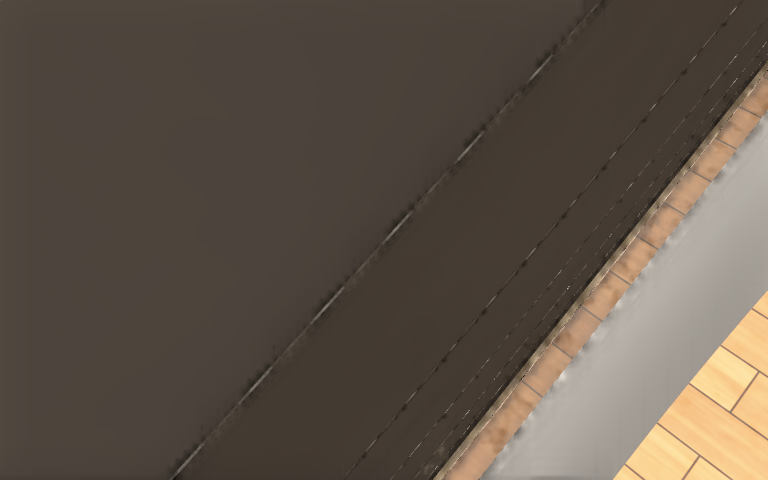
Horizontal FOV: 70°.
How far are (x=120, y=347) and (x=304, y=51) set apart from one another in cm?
7.8

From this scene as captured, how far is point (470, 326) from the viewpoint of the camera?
0.454 m

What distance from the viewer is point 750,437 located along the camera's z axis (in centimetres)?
130.4

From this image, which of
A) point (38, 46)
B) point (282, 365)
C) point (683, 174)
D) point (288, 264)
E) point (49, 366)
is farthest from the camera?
point (683, 174)

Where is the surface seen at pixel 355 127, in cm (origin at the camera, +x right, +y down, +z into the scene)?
(-0.8, -3.0, 14.6)

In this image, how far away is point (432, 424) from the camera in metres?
0.661

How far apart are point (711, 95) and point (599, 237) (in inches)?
11.46

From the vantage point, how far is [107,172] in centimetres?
9.5

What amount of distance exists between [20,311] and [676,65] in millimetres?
507

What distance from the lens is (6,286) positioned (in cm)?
9.3

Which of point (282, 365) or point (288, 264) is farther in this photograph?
point (282, 365)

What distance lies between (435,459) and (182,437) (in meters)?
0.919

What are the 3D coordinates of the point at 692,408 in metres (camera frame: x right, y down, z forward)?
(0.758, 0.414, 1.348)

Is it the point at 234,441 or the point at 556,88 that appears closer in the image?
the point at 234,441

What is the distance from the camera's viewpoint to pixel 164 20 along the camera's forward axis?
0.282ft

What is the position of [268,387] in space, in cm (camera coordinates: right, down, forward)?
(-4.3, 5.5, 20.6)

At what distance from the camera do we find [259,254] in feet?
0.482

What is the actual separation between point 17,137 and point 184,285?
0.057 m

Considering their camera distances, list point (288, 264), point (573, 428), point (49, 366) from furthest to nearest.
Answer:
point (288, 264) → point (49, 366) → point (573, 428)

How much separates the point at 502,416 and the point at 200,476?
4.332 ft

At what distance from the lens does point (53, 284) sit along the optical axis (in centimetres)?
10.0

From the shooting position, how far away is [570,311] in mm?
1408

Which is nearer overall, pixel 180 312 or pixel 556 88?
pixel 180 312
